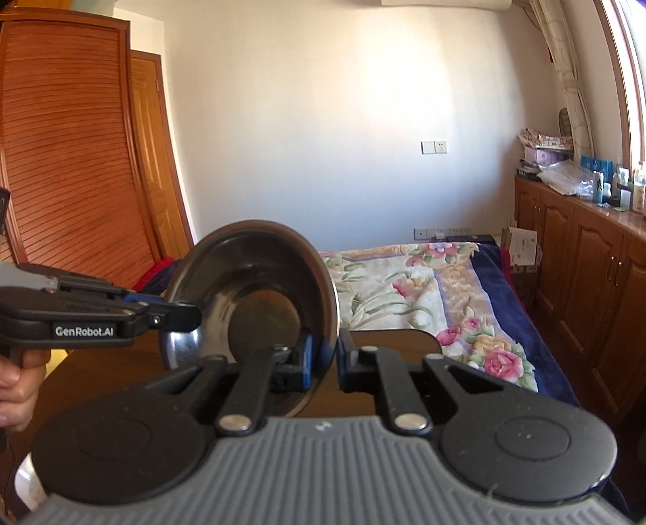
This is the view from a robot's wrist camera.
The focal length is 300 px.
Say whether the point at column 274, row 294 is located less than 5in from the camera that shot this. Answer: nope
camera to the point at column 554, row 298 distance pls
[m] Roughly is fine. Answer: 1.20m
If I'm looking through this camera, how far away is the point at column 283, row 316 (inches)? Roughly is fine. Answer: 7in
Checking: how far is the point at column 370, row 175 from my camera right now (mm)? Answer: 1801mm
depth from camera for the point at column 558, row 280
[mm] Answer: 1152mm
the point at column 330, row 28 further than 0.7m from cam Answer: yep
